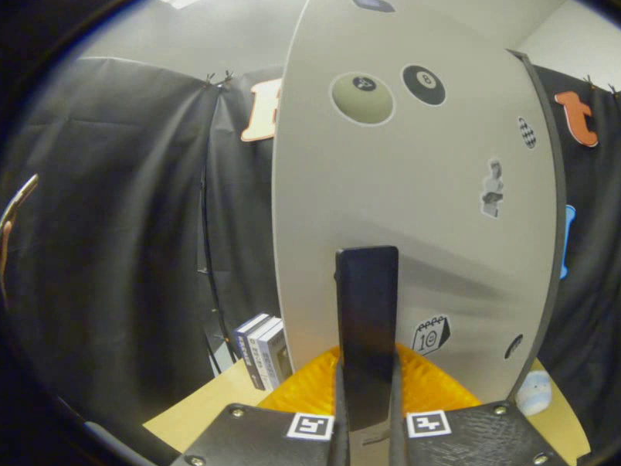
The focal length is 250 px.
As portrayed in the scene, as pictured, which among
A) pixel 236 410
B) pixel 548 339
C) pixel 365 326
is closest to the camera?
pixel 236 410

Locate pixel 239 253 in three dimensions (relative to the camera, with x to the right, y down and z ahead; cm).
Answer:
(-24.9, 7.4, 85.0)

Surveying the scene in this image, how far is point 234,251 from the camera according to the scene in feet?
2.807

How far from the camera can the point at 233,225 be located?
2.798ft

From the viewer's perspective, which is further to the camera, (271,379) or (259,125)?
(259,125)

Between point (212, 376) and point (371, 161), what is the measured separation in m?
1.113

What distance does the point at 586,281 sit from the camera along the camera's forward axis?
47.4 cm

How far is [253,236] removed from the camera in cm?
82.8

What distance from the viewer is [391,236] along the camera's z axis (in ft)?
0.466

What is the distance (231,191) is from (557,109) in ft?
4.042

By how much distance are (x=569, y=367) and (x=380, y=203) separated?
4.341 ft

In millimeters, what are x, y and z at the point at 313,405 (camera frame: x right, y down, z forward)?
(-4, 77, 79)

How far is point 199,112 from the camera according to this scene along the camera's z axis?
2.873 ft

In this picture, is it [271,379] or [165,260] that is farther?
[165,260]

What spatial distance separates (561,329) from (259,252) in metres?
1.203

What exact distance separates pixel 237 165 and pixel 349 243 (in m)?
0.814

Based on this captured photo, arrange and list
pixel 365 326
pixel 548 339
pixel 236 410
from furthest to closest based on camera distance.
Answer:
pixel 548 339 > pixel 365 326 > pixel 236 410

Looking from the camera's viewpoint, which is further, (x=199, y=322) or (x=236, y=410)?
(x=199, y=322)

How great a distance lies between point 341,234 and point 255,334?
1.752ft

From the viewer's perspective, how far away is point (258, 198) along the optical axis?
32.16 inches

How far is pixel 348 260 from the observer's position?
11.9cm

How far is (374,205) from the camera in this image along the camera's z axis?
141 millimetres

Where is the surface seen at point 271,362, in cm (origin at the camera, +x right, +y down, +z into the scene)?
(-12.4, 38.2, 58.4)
